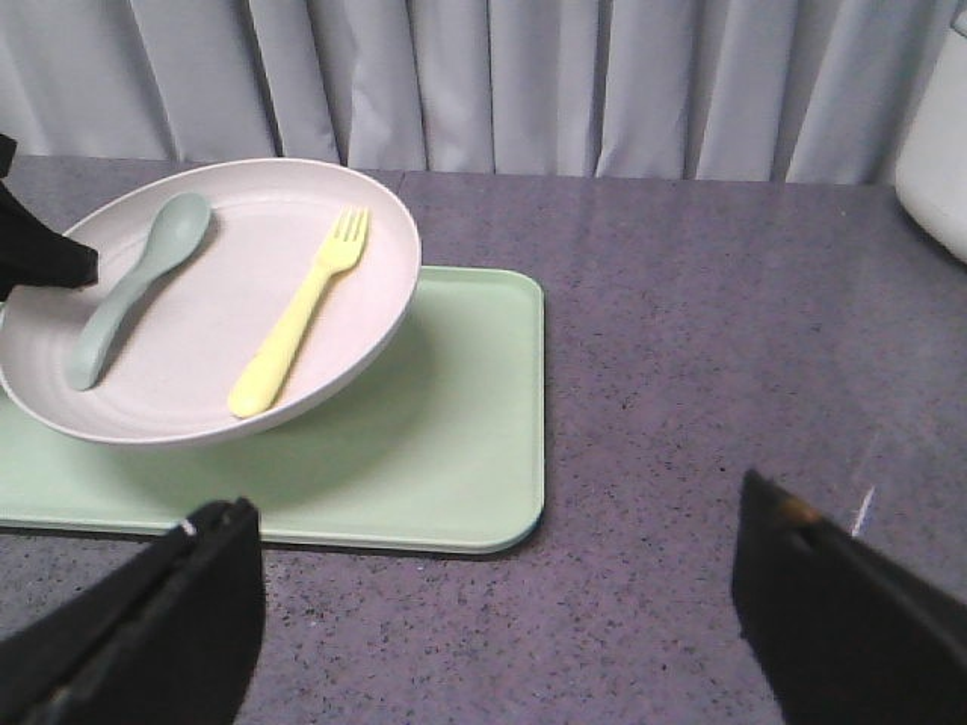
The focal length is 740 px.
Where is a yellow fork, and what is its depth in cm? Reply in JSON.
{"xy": [257, 388], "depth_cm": 39.3}
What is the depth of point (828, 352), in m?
0.507
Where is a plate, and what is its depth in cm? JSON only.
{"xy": [200, 325], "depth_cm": 43.5}
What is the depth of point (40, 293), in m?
0.421
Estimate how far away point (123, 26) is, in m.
0.697
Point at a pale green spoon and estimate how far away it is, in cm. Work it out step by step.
Pixel: (179, 225)
Edges: (74, 387), (200, 195)
Apparent span = sqrt((200 - 74)^2 + (387 - 195)^2) = 230 px
Physical span: about 14.2 cm
Depth = focal length * physical span / apparent span = 740 * 14.2 / 230 = 45.7 cm
